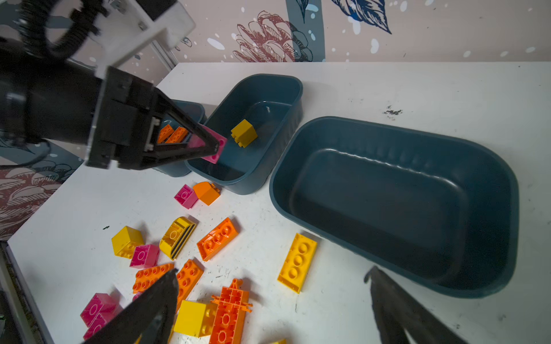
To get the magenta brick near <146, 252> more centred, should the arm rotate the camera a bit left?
yes

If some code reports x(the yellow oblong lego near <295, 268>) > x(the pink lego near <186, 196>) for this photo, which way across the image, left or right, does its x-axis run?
right

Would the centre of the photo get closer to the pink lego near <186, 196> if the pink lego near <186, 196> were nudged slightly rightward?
yes

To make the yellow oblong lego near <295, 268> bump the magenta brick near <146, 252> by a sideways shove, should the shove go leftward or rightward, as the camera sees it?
leftward

